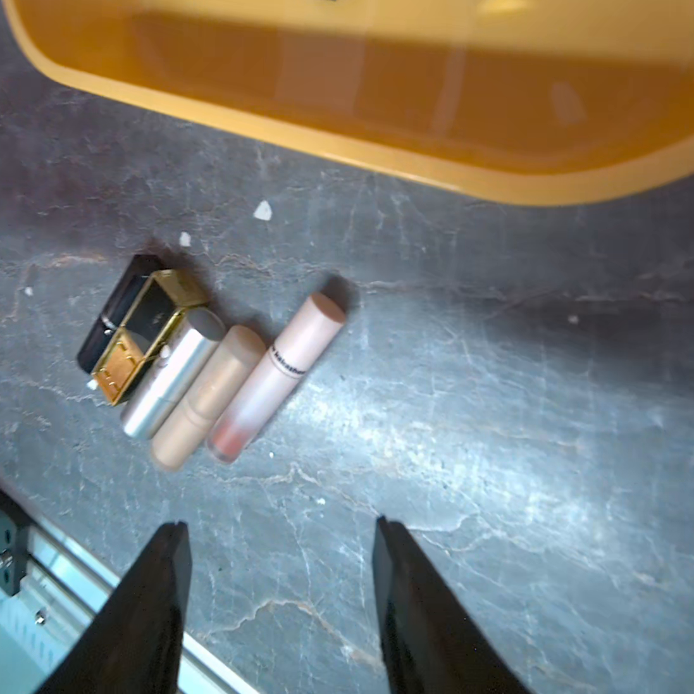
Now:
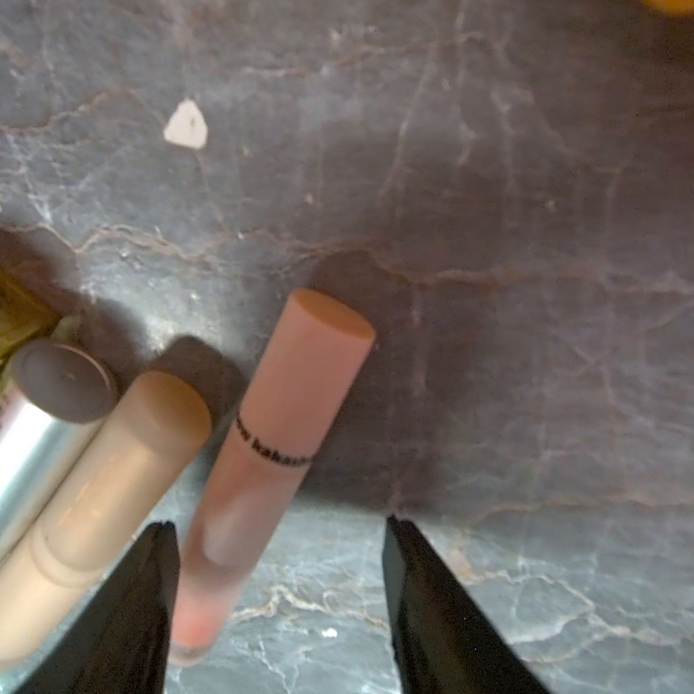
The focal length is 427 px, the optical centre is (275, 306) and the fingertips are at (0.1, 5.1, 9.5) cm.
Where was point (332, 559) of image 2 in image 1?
[322, 448]
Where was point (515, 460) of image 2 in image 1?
[419, 395]
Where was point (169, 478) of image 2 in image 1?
[243, 374]
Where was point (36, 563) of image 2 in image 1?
[184, 413]
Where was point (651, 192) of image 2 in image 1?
[474, 243]
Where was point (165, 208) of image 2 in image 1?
[252, 247]
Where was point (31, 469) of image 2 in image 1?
[188, 360]
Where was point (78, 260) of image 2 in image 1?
[216, 269]
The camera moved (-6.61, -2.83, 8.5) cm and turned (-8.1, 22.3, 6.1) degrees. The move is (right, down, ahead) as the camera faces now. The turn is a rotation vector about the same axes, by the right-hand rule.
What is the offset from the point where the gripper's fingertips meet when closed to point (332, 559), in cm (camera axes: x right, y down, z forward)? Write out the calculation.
Same point in image 1: (322, 448)
Lens distortion: small
With the camera's turn undone = (322, 448) rotated by (8.1, -22.3, -6.1) degrees = (166, 389)
Shift in y = 389 - 559 = -170 px
Pixels from centre = 389 - 306 = 83 px
Depth = (focal length * move down - pixels from centre * move ahead) / shift = (427 * (-2.83) - 83 * 8.5) / (-170) = (-1208.41 - 705.5) / (-170) = -1913.91 / (-170) = 11.3 cm
Right of the camera ~ 1.5 cm
Down from the camera ~ 6.3 cm
Offset = (right, down, depth) - fingertips = (1.5, 6.3, 11.3) - (0.1, 5.1, 9.5) = (1.4, 1.2, 1.8) cm
If I closed now, would that point be between the fingertips? no
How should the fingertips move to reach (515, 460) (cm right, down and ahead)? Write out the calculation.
Same point in image 1: (419, 395)
Lens distortion: small
With the camera's turn undone = (419, 395) rotated by (8.1, -22.3, -6.1) degrees = (252, 324)
Shift in x = 252 - 515 = -263 px
Pixels from centre = 252 - 275 = -23 px
Depth = (focal length * move right - pixels from centre * move ahead) / shift = (427 * (-6.61) - (-23) * 8.5) / (-263) = (-2822.47 - (-195.5)) / (-263) = -2626.97 / (-263) = 10.0 cm
Right of the camera ~ 5.6 cm
Down from the camera ~ 3.4 cm
Offset = (right, down, depth) - fingertips = (5.6, 3.4, 10.0) - (0.1, 5.1, 9.5) = (5.5, -1.7, 0.5) cm
If I closed now, would that point be between the fingertips? no
